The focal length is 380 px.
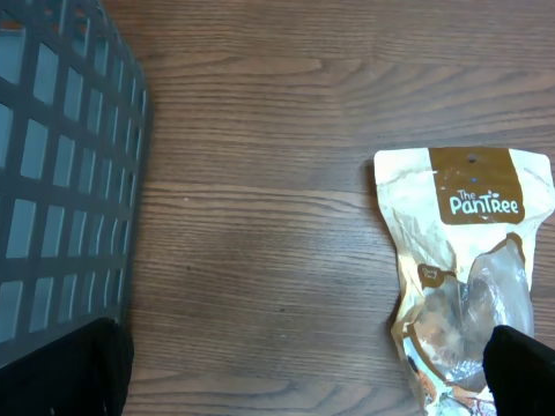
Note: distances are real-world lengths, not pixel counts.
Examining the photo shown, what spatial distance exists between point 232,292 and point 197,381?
81 millimetres

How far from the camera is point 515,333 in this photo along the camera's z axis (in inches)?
3.22

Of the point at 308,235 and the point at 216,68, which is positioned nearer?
the point at 308,235

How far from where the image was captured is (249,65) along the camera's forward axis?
353 mm

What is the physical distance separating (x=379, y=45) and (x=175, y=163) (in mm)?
218

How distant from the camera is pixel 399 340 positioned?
11.31 inches

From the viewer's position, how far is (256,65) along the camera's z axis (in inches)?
13.89

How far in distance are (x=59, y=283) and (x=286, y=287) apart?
0.17 m

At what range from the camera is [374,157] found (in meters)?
0.33

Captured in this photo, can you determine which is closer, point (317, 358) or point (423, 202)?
point (423, 202)

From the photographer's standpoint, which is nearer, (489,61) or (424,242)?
(424,242)

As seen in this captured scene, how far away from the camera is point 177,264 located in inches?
13.30

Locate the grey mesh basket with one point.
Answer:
[27,173]

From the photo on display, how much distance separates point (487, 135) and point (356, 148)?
11.9cm

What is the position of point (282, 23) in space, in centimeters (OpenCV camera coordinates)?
(0.5, -17.5, 35.5)

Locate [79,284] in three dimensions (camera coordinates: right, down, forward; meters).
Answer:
(-0.119, 0.046, 0.233)

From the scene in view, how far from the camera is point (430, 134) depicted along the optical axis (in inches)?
12.97

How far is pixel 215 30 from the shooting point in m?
0.36
